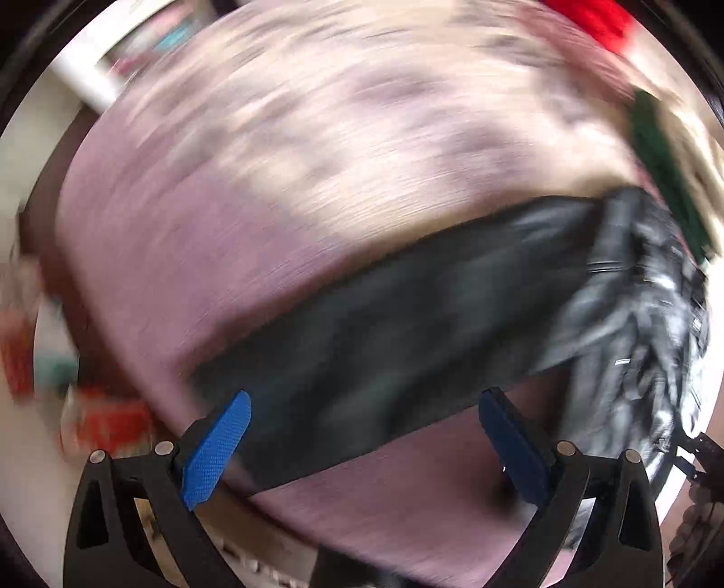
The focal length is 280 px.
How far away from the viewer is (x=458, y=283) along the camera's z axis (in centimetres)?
19.0

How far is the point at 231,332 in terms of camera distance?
212mm

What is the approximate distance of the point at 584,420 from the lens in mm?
179

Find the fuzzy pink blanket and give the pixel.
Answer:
[181,226]

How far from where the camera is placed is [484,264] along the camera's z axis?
190mm

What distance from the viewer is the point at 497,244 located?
0.190m
